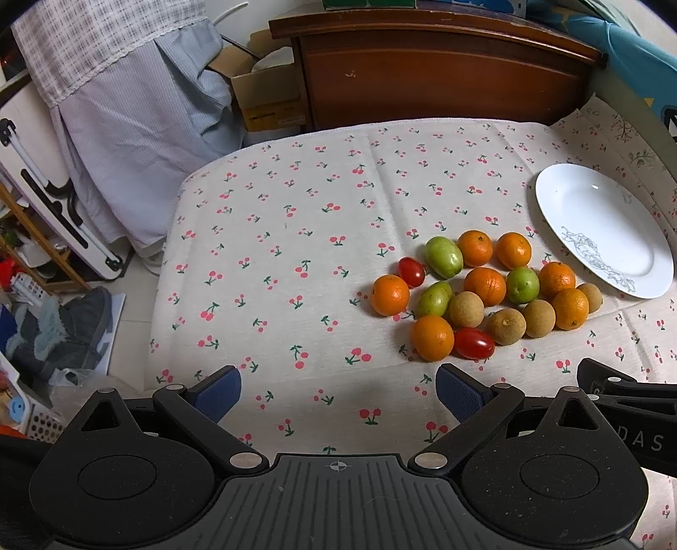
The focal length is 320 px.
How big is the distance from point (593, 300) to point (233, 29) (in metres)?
0.902

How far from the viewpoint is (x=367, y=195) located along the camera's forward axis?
30.4 centimetres

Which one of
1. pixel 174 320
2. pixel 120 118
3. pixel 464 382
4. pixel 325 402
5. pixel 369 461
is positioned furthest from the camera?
pixel 120 118

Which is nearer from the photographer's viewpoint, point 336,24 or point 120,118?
point 336,24

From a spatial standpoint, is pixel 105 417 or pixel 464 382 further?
pixel 464 382

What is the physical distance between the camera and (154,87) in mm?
376

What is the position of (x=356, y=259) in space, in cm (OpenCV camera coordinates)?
(1.4, -2.7, 26.4)

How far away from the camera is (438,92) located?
368 mm

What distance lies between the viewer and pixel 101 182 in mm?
443

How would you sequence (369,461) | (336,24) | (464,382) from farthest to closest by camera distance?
(336,24) → (464,382) → (369,461)

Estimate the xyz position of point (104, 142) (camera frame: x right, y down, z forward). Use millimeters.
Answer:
(-419, -266, 401)

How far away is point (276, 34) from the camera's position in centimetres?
29.5

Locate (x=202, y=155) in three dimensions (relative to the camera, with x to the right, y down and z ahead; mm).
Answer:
(-254, -253, 506)

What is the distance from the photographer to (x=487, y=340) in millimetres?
195

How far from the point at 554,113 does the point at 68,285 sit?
3.812ft

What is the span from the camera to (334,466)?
0.059 meters

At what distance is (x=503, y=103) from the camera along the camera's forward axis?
36.4 centimetres

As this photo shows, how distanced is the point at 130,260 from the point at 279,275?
30.06 inches

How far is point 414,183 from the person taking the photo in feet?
1.013

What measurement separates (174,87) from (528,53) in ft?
1.799

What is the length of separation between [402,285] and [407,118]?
319 mm

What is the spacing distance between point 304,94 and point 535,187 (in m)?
0.330

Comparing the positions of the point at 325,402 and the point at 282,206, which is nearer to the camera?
the point at 325,402
